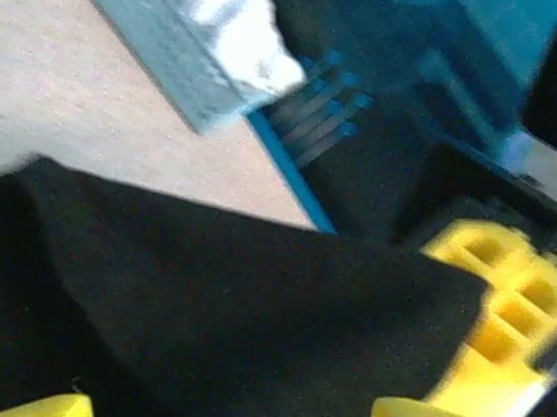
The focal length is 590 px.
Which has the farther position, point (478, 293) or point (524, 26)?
point (524, 26)

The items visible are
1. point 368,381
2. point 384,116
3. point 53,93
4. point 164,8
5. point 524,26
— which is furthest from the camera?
point 384,116

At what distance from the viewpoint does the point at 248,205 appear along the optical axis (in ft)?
2.289

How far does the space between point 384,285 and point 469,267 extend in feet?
0.111

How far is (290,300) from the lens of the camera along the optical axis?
0.148m

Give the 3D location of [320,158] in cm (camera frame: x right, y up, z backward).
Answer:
(5.8, 7.1, -84.6)

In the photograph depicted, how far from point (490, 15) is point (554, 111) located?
23.47 inches

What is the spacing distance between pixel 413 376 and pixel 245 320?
0.042 m

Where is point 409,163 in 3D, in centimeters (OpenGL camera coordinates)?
(16.8, 5.9, -78.9)

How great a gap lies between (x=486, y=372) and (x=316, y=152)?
70.6cm

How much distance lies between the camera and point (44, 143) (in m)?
0.499

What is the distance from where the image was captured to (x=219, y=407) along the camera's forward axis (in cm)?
13.1

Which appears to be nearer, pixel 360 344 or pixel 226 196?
pixel 360 344

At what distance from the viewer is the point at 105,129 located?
0.572 metres

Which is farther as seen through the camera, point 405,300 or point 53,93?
point 53,93

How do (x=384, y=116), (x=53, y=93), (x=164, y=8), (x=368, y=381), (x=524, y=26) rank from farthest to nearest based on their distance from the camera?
(x=384, y=116) → (x=524, y=26) → (x=164, y=8) → (x=53, y=93) → (x=368, y=381)

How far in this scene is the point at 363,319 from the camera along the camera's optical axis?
14.7 centimetres

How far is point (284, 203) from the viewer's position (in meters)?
0.768

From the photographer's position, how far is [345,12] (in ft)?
2.629

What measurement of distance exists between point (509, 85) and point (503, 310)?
61.8 centimetres

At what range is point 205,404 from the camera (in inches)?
5.16

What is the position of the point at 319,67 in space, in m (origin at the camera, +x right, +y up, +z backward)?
(0.055, 0.195, -0.827)

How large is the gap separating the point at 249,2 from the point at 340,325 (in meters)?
0.622
